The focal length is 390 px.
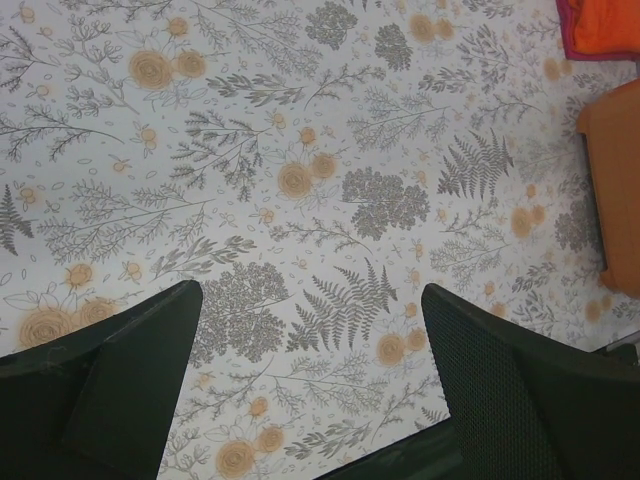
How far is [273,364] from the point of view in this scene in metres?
0.425

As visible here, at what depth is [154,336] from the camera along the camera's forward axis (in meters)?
0.109

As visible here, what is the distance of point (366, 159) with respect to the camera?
0.481 metres

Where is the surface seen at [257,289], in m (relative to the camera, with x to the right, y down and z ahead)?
(-0.058, 0.049, 0.421)

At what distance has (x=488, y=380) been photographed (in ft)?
0.304

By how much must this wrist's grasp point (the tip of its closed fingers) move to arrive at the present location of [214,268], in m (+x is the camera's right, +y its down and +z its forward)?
(-0.099, 0.008, 0.254)

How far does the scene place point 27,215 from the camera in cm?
34.1

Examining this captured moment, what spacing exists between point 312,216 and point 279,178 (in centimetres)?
5.7

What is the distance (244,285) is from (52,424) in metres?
0.350

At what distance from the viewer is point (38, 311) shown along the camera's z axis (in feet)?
1.120

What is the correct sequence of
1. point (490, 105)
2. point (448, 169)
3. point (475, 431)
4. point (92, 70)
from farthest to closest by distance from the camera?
point (490, 105) → point (448, 169) → point (92, 70) → point (475, 431)

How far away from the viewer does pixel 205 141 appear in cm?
40.5

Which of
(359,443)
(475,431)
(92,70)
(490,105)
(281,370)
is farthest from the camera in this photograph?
(490,105)

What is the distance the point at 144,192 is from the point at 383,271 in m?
0.285

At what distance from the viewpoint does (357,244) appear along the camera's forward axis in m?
0.472

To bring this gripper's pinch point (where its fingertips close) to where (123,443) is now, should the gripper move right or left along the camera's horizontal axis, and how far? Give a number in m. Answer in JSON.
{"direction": "left", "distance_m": 0.043}

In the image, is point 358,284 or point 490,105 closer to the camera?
point 358,284

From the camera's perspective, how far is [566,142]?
63.8cm

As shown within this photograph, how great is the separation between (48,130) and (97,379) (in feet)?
1.167

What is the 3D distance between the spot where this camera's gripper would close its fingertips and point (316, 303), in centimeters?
30.2

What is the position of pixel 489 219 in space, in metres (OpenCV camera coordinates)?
(0.255, -0.035, 0.561)

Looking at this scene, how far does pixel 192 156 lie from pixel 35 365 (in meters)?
0.354

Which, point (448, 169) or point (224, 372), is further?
point (448, 169)

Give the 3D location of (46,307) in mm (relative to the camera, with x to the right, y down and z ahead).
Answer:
(-236, 57, 344)

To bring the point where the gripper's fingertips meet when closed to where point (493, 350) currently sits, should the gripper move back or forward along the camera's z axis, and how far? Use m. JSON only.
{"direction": "back", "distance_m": 0.059}

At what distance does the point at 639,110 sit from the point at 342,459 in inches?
24.75

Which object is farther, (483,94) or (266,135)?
(483,94)
